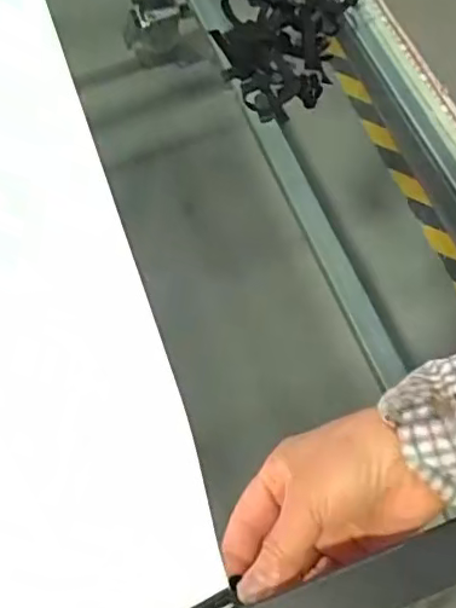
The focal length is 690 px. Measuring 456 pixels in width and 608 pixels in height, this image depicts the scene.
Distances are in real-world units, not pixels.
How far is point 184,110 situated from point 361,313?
0.780 m

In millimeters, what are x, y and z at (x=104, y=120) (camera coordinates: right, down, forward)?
(-277, -420, 1607)

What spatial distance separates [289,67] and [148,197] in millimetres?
881

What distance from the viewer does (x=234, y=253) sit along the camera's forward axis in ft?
4.537

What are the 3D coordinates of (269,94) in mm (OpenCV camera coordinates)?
(31, -154, 504)

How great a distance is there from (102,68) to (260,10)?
1.205 metres

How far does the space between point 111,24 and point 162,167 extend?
1.243 ft

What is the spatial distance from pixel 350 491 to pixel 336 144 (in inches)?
45.24

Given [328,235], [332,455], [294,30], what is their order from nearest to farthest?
[332,455], [294,30], [328,235]

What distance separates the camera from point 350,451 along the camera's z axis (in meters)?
0.308

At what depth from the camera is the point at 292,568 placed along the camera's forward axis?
0.307 m

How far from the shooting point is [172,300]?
4.633 ft

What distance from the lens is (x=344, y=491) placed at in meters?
0.305

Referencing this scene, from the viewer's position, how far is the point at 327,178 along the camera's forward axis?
4.625 ft

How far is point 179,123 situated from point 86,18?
302mm

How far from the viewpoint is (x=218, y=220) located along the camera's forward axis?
136.4 cm

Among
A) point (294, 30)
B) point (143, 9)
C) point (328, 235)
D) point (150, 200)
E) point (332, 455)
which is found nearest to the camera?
point (332, 455)

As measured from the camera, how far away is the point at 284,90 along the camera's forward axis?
0.508 meters

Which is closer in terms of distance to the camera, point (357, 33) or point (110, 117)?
point (357, 33)

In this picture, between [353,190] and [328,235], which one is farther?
[353,190]

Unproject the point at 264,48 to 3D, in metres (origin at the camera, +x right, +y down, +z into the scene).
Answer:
(0.028, -0.193, 0.517)

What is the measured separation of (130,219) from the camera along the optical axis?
1.386 meters
